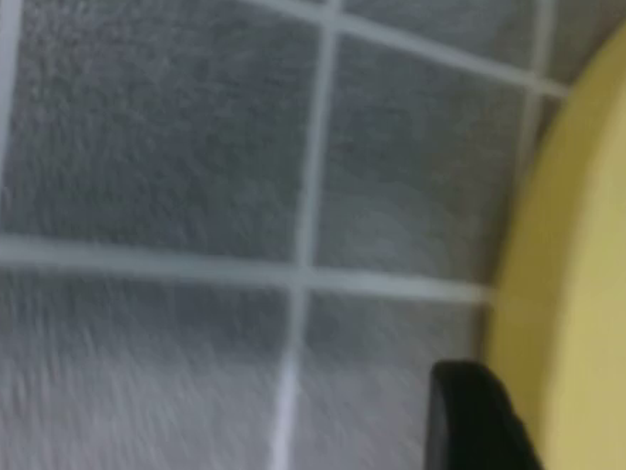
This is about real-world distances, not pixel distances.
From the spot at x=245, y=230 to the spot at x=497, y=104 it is 6.8 cm.
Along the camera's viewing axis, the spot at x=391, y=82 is 16.4 cm out.
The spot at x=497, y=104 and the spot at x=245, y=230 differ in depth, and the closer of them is the spot at x=245, y=230.
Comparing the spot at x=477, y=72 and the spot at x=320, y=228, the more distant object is the spot at x=477, y=72.
